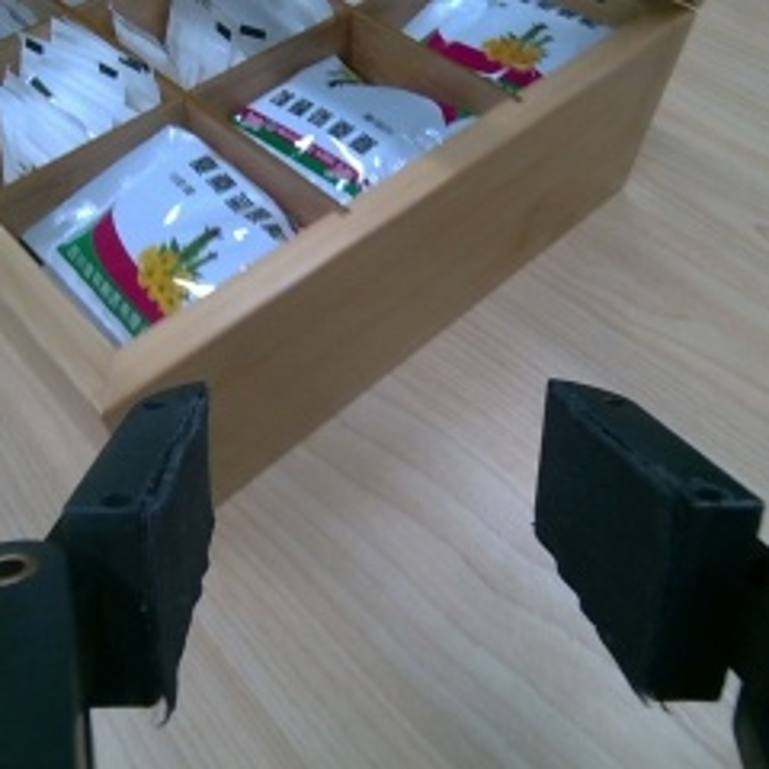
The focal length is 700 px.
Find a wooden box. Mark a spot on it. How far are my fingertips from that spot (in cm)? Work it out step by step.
Where the fingertips would meet: pixel (371, 425), depth ≈ 11.2 cm
Wooden box: pixel (315, 322), depth ≈ 18.4 cm
Ahead = object depth - fingertip depth = 18.4 - 11.2 = 7.2 cm
Right of the fingertips ≈ -0.9 cm
Down from the fingertips ≈ -2.3 cm
Straight-line distance = √(ahead² + right² + down²) = √(7.2² + (-0.9)² + (-2.3)²) = 7.6 cm
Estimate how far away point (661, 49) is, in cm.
22.6
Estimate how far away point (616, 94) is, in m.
0.224
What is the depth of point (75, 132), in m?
0.209
